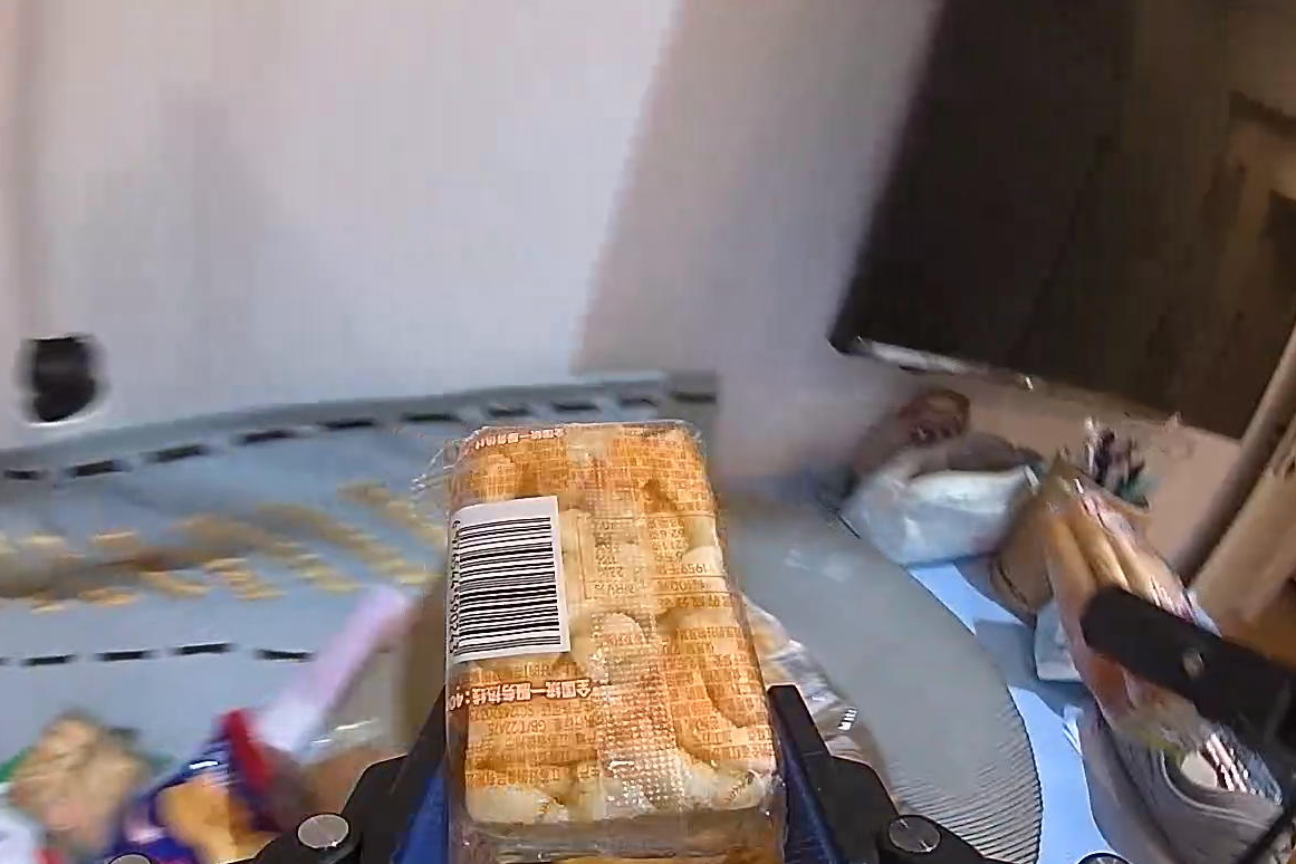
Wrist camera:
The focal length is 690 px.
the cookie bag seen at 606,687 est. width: 1.8 inches
